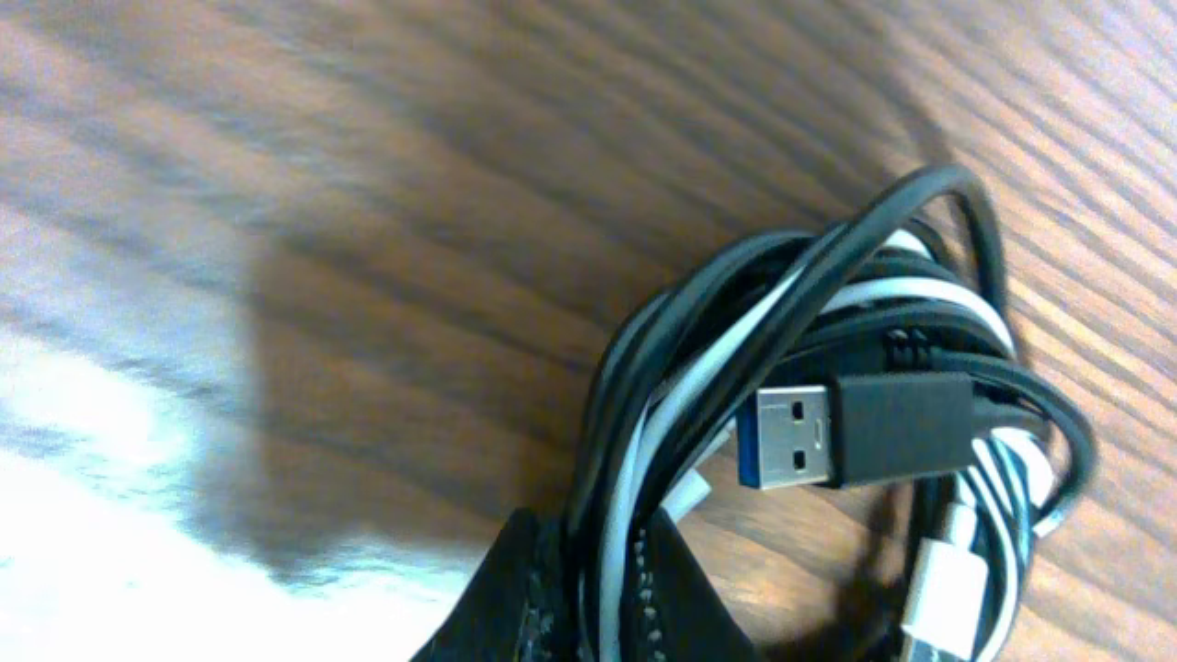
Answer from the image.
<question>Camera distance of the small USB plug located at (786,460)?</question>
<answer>The small USB plug located at (786,460) sits about 3 inches away.</answer>
